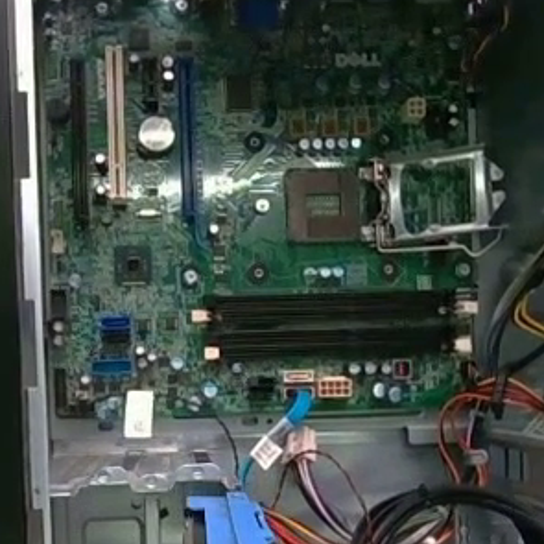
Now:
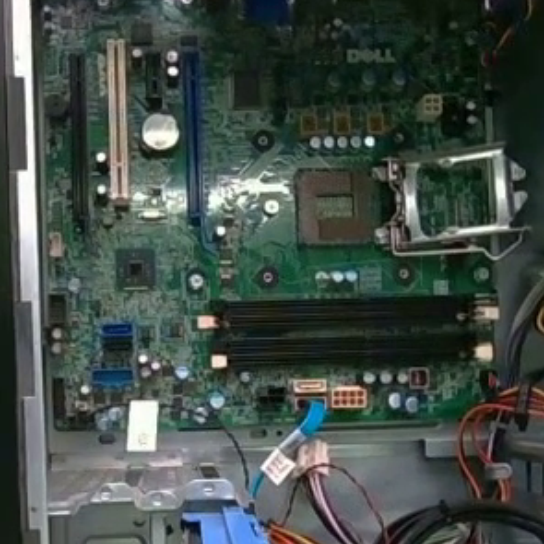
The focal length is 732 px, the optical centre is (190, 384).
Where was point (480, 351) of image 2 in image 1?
[460, 343]
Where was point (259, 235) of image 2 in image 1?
[250, 232]
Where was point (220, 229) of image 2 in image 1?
[213, 227]
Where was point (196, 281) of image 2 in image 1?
[190, 276]
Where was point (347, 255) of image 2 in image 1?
[334, 251]
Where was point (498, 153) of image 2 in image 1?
[479, 155]
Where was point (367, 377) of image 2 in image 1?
[353, 367]
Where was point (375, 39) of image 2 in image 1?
[361, 44]
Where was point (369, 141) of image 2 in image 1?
[356, 142]
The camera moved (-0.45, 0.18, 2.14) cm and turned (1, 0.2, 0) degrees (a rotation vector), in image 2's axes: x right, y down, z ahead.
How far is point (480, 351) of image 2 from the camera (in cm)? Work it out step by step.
In image 1: (460, 343)
Lens distortion: small
Corrected for the turn = (460, 343) rotated by (-1, -0.2, 0) degrees = (457, 356)
Parallax in x = 457 - 480 = -23 px
Pixels from centre = 457 - 190 = 267 px
Depth = (focal length × move right - pixels from centre × move ahead) / parallax = (732 × (-0.45) - 267 × 2.14) / (-23) = (-329.4 - 571.38) / (-23) = -900.78 / (-23) = 39.2 cm
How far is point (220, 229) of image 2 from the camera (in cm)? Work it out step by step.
In image 1: (213, 227)
Lens distortion: small
Corrected for the turn = (213, 227) rotated by (-1, -0.2, 0) degrees = (210, 240)
Parallax in y = 240 - 229 = 11 px
Pixels from centre = 240 - 384 = -144 px
Depth = (focal length × move down - pixels from centre × move ahead) / parallax = (732 × 0.18 - (-144) × 2.14) / 11 = (131.76 - (-308.16)) / 11 = 439.92 / 11 = 40.0 cm
